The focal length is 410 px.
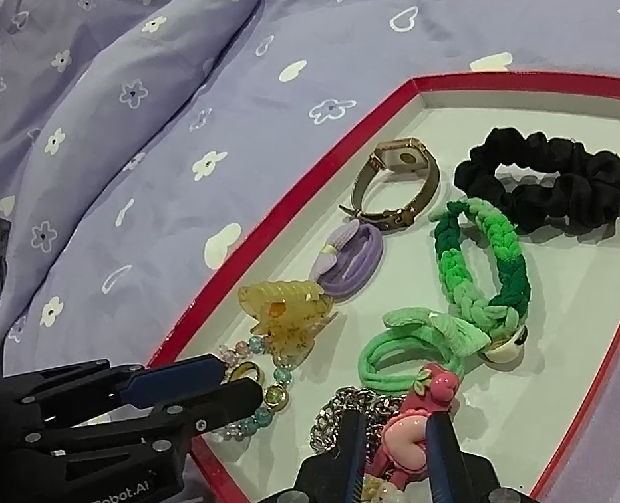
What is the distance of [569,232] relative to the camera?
0.157 metres

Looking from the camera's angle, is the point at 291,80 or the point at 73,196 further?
the point at 73,196

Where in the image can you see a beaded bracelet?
(272, 392)

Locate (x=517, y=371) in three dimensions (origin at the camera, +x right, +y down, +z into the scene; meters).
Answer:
(0.075, 0.043, 0.130)

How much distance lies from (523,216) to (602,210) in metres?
0.037

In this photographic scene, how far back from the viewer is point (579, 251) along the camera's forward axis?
5.85 inches

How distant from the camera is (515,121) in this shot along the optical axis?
0.776 feet

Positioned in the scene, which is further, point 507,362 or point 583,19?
point 583,19

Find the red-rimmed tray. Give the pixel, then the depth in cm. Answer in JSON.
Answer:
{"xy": [567, 348], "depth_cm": 12.4}

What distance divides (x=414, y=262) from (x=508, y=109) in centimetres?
14.3

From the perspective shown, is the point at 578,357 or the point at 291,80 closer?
the point at 578,357

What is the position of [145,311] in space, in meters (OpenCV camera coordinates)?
(-0.130, 0.042, 0.300)

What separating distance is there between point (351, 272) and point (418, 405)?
0.093 m

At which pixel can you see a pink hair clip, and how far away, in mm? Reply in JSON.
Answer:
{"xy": [409, 438], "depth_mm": 120}

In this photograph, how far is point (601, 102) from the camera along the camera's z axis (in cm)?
18.9

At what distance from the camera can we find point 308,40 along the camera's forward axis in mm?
483

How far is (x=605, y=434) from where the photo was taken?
9.7cm

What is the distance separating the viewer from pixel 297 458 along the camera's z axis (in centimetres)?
15.9

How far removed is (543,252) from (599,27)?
23.1 cm

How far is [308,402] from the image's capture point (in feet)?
0.578
